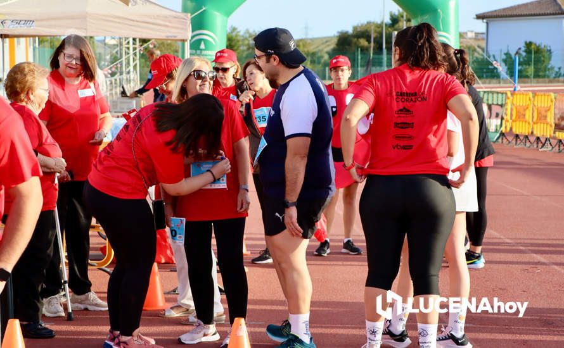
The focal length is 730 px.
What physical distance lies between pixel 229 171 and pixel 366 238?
98 centimetres

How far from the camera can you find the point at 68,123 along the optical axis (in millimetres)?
5492

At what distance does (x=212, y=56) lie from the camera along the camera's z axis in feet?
49.0

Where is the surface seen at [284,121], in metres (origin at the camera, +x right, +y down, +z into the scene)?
(0.01, -0.30, 4.15)

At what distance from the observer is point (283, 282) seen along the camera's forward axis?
454 centimetres

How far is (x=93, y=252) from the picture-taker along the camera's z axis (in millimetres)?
7727

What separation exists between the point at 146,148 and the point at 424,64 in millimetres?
1651

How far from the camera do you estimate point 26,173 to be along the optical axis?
2621 millimetres

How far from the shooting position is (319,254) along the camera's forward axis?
24.6 ft

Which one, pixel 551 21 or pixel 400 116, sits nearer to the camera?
pixel 400 116

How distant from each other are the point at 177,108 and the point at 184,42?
395 inches

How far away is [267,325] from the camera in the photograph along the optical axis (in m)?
5.20

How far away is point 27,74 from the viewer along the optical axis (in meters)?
4.79

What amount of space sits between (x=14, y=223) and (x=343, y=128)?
201 cm

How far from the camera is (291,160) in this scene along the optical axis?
4.13m

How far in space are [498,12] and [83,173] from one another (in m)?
74.8

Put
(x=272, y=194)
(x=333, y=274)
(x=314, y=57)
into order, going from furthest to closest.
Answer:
(x=314, y=57)
(x=333, y=274)
(x=272, y=194)

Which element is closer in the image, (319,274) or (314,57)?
(319,274)

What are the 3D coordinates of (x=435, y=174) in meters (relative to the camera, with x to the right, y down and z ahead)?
(0.84, 0.00, 4.02)

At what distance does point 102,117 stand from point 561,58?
56.4 m

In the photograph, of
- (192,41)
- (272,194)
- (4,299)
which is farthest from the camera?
(192,41)

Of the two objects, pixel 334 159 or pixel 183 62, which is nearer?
pixel 183 62

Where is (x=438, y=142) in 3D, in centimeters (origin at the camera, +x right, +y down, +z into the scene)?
(87, -18, 404)
